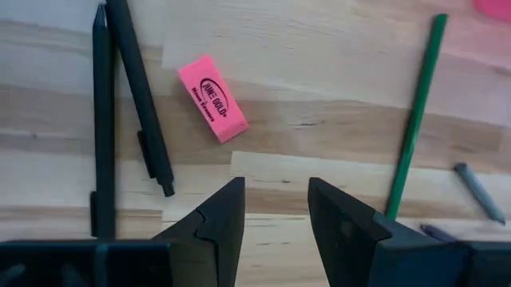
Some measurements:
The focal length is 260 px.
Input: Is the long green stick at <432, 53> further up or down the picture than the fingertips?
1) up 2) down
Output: 1) up
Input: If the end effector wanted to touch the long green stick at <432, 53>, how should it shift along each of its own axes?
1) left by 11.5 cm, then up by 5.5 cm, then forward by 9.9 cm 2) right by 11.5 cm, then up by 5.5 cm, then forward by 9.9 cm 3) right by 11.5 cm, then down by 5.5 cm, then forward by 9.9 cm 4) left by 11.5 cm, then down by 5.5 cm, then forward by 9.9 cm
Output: 2) right by 11.5 cm, then up by 5.5 cm, then forward by 9.9 cm
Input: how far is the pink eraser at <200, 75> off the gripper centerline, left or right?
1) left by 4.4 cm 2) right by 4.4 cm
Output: 1) left by 4.4 cm
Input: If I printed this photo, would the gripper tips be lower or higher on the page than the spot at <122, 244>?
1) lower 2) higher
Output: 2) higher
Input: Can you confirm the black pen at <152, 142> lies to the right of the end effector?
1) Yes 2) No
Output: 2) No
